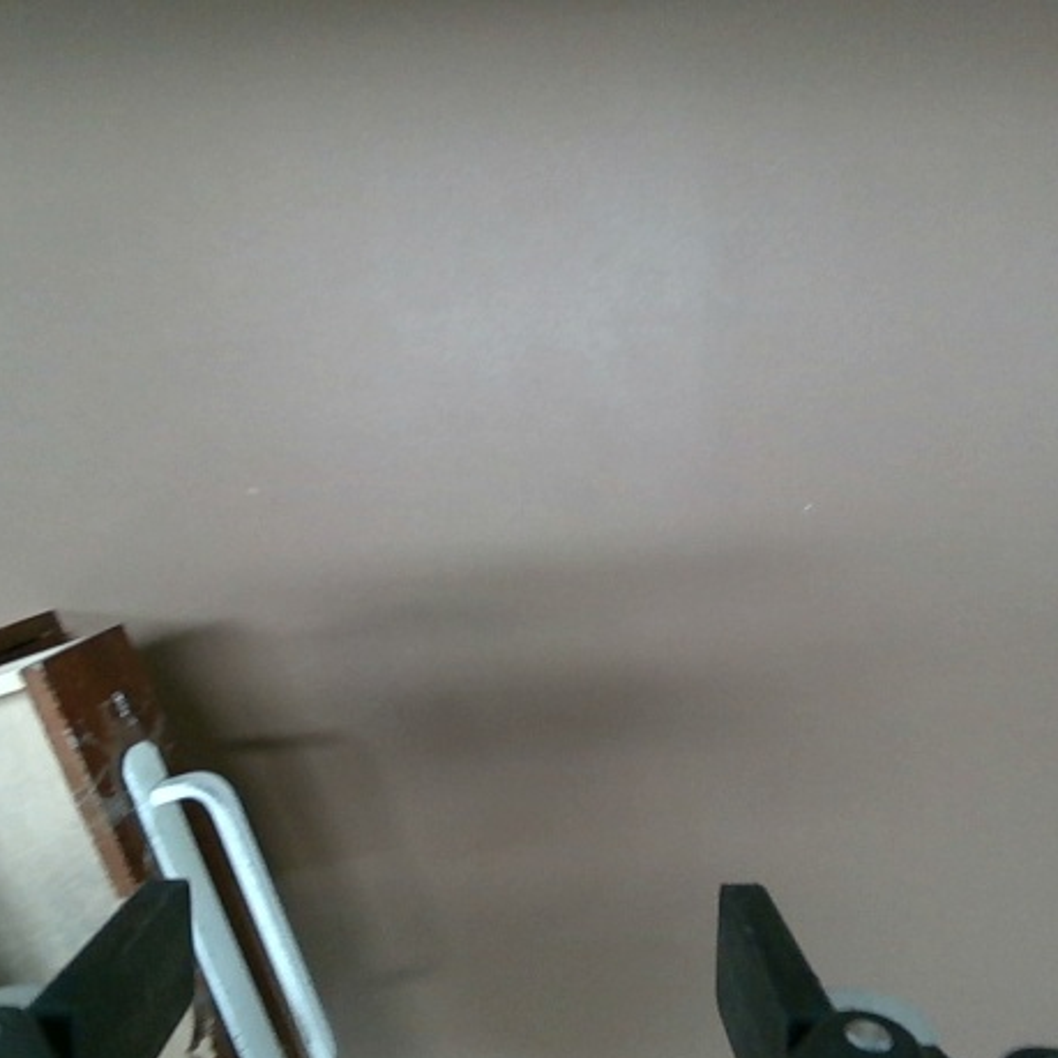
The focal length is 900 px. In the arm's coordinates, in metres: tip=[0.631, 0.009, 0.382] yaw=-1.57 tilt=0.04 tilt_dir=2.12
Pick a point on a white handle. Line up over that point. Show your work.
White handle: at (155, 794)
Spot straight below the gripper: (512, 534)
Offset right in the picture ≈ -0.159 m
Offset up in the picture ≈ -0.094 m
Picture right, in the arm's axes = (cos(yaw), sin(yaw)) = (cos(-1.57), sin(-1.57)) = (0.001, -1.000)
Picture up, in the arm's axes = (-sin(yaw), cos(yaw)) = (1.000, 0.001)
Move = offset right × picture right + offset up × picture up = -0.159 × (0.001, -1.000) + (-0.094) × (1.000, 0.001) = (-0.094, 0.159) m
New position = tip + move = (0.631, 0.009) + (-0.094, 0.159) = (0.537, 0.168) m
Distance to move = √((-0.094)² + 0.159²) = 0.185 m
Lined up before the move (within 0.02 m)? 0.185 ≥ 0.02, so no
